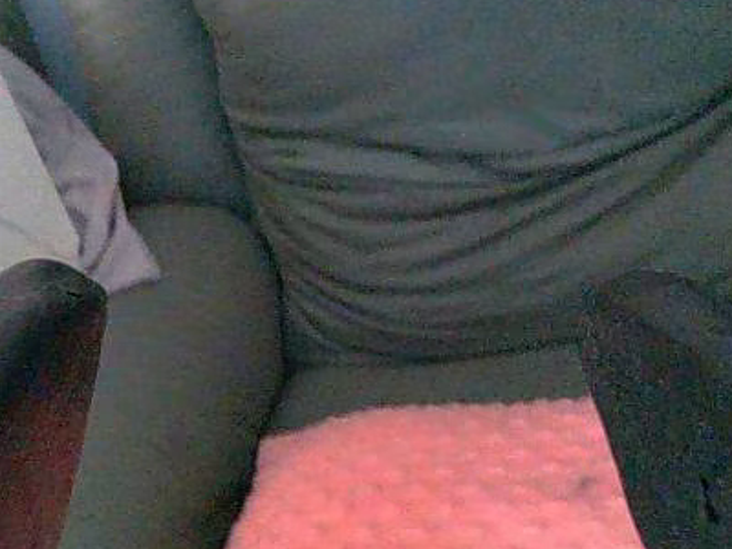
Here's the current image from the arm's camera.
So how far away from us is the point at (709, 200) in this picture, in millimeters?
645
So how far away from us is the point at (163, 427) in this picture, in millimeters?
512
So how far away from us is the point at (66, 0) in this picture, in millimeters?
743
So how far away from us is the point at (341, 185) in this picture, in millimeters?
656
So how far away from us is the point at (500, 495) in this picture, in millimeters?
405
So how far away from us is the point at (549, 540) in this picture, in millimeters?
376
